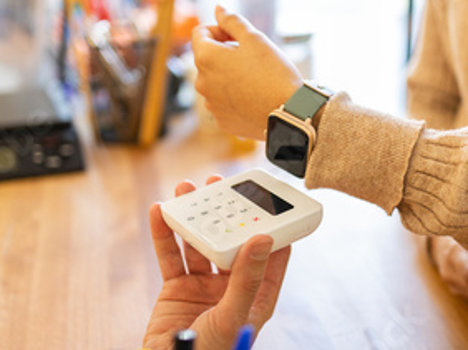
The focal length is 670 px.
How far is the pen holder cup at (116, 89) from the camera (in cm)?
119.8
